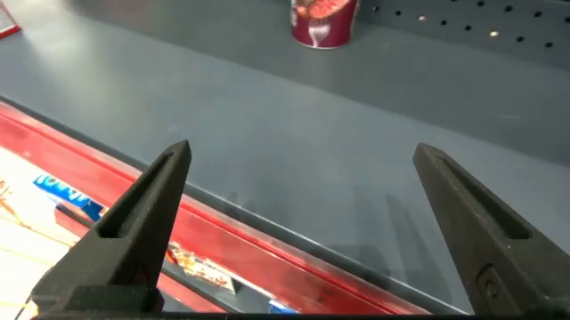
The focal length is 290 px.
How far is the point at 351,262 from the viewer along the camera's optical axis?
6.87 inches

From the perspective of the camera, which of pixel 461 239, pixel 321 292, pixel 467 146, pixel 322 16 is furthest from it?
pixel 322 16

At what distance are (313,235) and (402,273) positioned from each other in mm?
59

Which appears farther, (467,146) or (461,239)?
(467,146)

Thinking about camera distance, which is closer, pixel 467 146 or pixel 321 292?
pixel 321 292

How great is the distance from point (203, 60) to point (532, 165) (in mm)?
335

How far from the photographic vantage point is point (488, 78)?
1.045 ft

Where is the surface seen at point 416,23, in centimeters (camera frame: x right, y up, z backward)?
(18.2, 18.7, -39.7)

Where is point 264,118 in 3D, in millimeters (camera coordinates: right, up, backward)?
(-18, 38, -269)

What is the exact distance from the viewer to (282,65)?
0.328 meters

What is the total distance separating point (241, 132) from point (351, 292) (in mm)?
155

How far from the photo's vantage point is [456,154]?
0.244m

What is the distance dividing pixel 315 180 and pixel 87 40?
13.61 inches

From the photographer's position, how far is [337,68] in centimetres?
32.8

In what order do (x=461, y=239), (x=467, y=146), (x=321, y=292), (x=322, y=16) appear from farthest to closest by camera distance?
(x=322, y=16) → (x=467, y=146) → (x=321, y=292) → (x=461, y=239)

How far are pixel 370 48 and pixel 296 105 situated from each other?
0.147 meters

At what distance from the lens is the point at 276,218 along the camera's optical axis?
0.664 feet

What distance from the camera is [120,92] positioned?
0.293 meters

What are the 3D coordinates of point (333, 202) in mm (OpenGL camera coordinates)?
(36, -31, -211)

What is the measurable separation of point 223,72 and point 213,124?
0.270 ft

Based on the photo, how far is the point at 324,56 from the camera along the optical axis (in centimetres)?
34.3

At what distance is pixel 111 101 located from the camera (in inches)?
11.11
